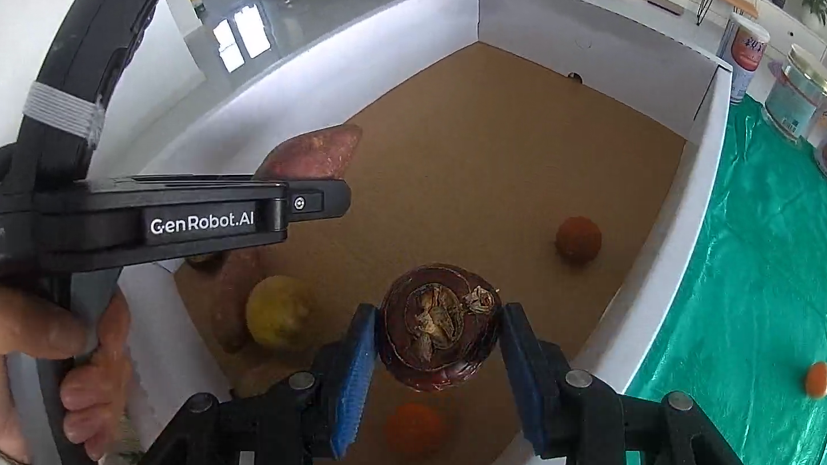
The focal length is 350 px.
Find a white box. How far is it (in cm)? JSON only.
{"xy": [712, 150], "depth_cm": 16.2}
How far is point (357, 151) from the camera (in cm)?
30.6
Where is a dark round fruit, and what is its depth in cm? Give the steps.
Position in the image: (439, 327)
Endpoints: (381, 320), (497, 335)
Apparent span = √((497 − 381)² + (335 − 320)²) = 117 px
Physical span ≈ 3.8 cm
Distance = focal length × physical span / apparent span = 350 × 3.8 / 117 = 11.4 cm
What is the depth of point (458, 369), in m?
0.10
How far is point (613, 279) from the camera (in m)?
0.22
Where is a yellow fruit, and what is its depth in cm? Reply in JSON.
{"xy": [277, 311], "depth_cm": 18.5}
